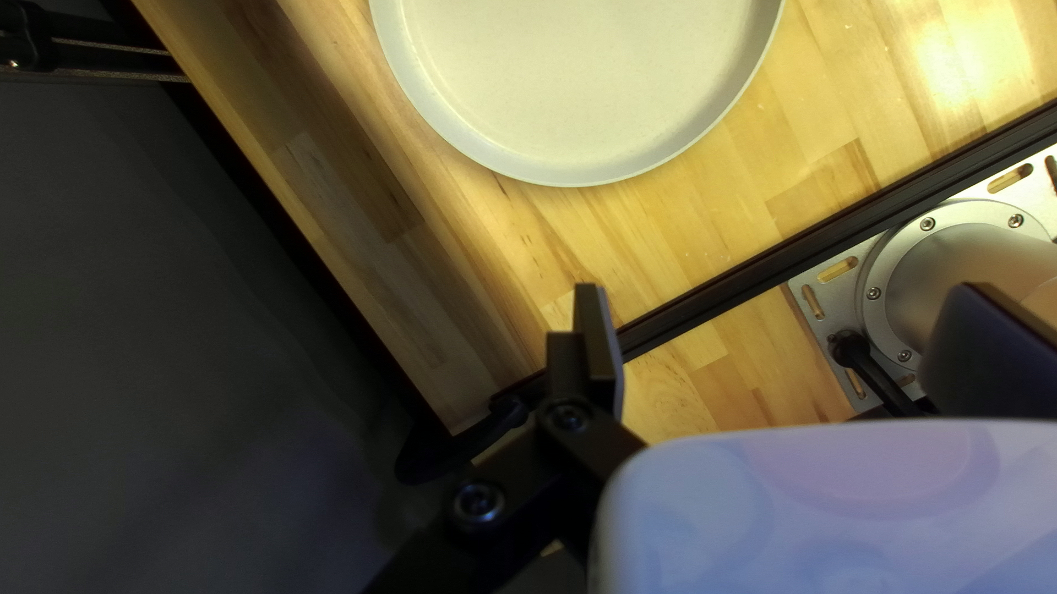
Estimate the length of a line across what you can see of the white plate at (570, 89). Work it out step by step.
True span: about 21.2 cm
Edge pixels: (406, 93), (740, 93)
Span in pixels = 740 - 406 = 334 px
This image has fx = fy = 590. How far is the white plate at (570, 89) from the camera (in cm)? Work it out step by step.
Distance = focal length * true span / span in pixels = 590 * 21.2 / 334 = 37.4 cm
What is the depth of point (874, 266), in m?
0.401
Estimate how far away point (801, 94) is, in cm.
37.9
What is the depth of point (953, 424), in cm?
8.0
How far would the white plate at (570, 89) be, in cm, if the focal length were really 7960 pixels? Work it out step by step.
Distance = focal length * true span / span in pixels = 7960 * 21.2 / 334 = 505.2 cm
